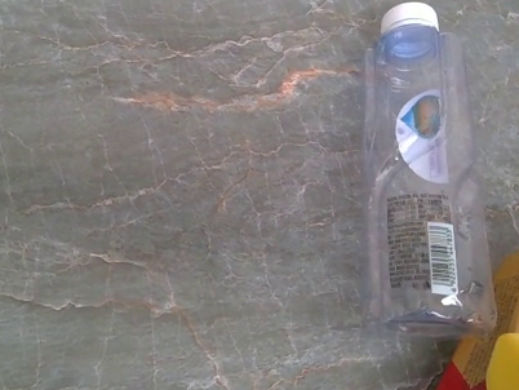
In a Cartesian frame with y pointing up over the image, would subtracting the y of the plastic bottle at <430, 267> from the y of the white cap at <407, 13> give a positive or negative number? positive
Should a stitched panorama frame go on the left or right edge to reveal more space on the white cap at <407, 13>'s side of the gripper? right
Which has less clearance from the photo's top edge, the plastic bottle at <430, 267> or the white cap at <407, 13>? the white cap
